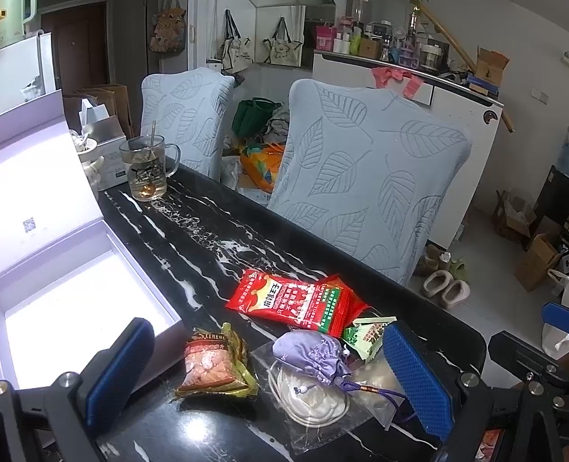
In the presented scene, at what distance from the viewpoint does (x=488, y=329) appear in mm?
1120

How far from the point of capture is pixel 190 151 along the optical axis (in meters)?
0.737

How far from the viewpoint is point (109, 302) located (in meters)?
0.287

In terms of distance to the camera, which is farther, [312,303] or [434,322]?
[434,322]

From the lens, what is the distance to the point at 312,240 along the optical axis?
42.6 centimetres

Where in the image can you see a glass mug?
(145,167)

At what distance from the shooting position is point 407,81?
1.203 meters

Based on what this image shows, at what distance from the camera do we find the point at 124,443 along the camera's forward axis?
16.5cm

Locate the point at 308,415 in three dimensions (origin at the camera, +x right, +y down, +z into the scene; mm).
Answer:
(24, 157, 200)

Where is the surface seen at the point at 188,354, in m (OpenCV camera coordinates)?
(-0.083, 0.108, 0.215)

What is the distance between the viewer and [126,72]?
2623 millimetres

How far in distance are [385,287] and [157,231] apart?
13.94 inches

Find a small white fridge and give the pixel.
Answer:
[5, 74]

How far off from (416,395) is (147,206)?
49.9 centimetres

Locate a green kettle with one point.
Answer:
(14, 11)

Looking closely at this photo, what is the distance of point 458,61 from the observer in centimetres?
123.3

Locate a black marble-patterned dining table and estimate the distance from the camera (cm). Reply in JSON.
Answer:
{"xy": [195, 246], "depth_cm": 39.1}

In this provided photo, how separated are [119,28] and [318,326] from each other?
12.785 feet

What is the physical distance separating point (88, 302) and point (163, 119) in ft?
2.279

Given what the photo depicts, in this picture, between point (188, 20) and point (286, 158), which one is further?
point (188, 20)

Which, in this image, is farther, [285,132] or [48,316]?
[285,132]
